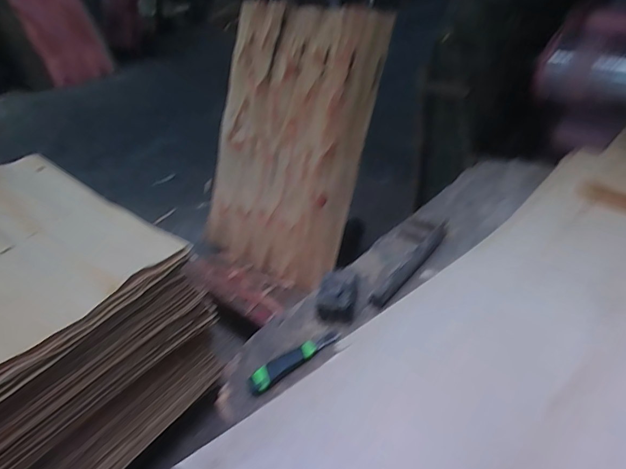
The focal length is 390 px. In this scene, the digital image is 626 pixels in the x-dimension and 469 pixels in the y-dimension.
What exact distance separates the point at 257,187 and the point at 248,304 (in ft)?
2.07

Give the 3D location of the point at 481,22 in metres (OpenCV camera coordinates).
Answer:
(0.474, -0.595, 1.104)

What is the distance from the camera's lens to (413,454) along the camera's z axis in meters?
0.45

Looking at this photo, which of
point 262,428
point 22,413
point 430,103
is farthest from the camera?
point 430,103

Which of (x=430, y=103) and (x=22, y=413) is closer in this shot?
(x=22, y=413)

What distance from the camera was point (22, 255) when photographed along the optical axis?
4.206 feet

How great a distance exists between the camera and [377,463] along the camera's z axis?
43.6 centimetres

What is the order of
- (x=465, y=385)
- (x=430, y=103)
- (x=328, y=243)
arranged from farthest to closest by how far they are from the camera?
(x=328, y=243) > (x=430, y=103) > (x=465, y=385)

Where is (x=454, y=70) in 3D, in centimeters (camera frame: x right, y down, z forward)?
(42.9, -49.7, 119.2)

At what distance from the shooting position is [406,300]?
670 mm

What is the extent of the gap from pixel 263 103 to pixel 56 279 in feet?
3.79

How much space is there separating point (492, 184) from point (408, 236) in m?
0.32

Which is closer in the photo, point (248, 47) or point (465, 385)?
point (465, 385)

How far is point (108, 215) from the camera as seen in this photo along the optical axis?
1.48 meters

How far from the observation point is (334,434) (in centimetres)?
45.5

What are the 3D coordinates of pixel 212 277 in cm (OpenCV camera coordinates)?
(-44.6, 18.9, 174.6)

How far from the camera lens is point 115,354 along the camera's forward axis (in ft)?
3.45

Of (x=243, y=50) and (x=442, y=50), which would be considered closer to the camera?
(x=442, y=50)

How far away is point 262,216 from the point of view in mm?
1984

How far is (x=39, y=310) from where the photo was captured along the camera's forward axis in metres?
1.48

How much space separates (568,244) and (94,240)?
149.6 centimetres

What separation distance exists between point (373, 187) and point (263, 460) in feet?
6.72

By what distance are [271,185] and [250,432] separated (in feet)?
5.15
